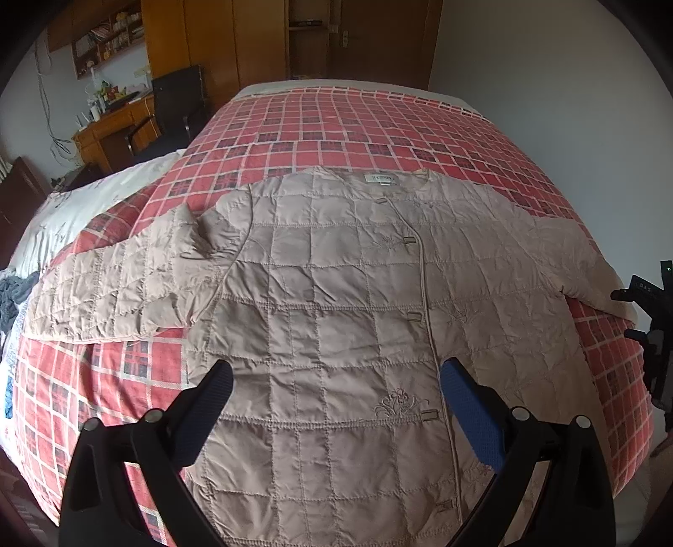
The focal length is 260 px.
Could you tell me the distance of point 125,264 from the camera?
271 millimetres

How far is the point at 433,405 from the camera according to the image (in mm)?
200

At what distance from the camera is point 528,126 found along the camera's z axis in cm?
89.2

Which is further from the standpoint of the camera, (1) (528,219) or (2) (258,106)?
(2) (258,106)

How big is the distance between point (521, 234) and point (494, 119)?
4.785 ft

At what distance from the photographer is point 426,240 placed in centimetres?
30.9

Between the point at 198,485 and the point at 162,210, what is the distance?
39.2 centimetres

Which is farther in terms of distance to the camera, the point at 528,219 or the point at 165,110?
the point at 165,110

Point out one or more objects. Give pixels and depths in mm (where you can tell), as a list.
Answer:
- red plaid cover (337, 121): 525 mm
- white quilt (84, 205)
- wooden desk (114, 126)
- beige quilted jacket (337, 294): 261 mm
- black chair (177, 104): 1292 mm

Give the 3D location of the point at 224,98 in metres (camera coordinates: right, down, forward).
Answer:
(-0.855, -1.435, 1.460)

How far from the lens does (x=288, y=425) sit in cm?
18.6

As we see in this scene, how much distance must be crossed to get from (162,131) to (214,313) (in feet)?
6.933

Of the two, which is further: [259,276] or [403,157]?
[403,157]

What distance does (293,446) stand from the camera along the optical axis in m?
0.176

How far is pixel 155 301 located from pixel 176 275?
4.0cm

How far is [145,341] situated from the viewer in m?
0.229

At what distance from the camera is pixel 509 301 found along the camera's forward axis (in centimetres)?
26.2

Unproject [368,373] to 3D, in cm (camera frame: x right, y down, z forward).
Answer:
(2.8, 7.6, 21.6)
